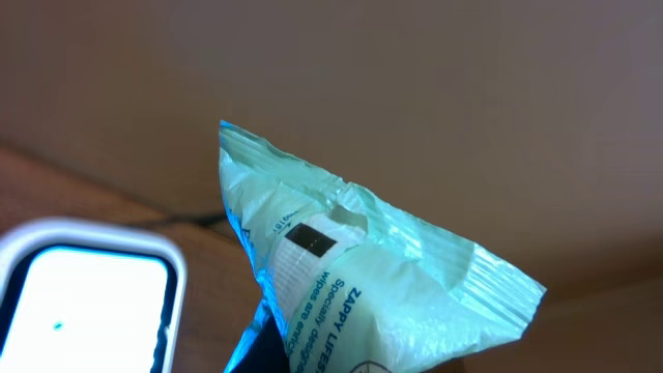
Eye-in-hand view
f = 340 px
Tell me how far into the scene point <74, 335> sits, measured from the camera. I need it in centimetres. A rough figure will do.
15 cm or so.
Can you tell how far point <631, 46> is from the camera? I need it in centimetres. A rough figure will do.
That's 21 cm.
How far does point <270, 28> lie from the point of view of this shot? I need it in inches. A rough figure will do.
I'd say 7 in.
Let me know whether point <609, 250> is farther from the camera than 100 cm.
no
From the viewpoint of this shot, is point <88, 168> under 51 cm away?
yes
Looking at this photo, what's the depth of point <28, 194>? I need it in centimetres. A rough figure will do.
Estimated at 23 cm.
